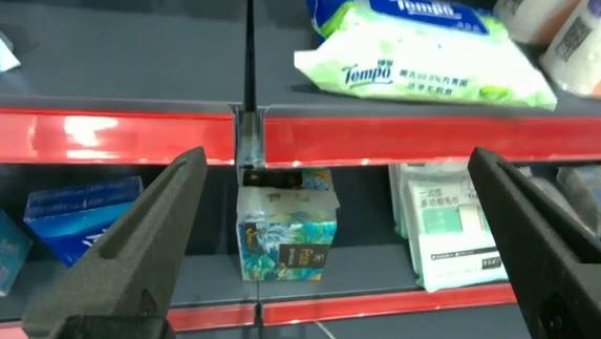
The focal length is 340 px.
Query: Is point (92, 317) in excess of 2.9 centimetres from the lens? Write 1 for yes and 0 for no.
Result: 1
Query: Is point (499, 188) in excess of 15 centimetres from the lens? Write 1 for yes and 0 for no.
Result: 0
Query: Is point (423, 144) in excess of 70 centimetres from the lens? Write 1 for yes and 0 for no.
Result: 0
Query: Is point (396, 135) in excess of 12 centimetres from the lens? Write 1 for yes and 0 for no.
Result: 1
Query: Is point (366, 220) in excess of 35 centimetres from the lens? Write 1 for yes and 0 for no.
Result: 1
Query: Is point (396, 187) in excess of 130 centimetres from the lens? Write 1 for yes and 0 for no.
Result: 0
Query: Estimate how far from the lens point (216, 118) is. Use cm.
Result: 25.7 centimetres
